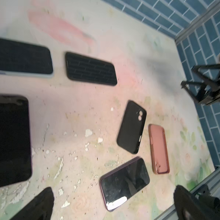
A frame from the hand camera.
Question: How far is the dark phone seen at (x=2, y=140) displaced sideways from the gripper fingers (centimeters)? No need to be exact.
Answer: 19 to the left

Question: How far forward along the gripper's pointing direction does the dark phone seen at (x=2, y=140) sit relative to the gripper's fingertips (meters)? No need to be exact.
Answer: 0.11

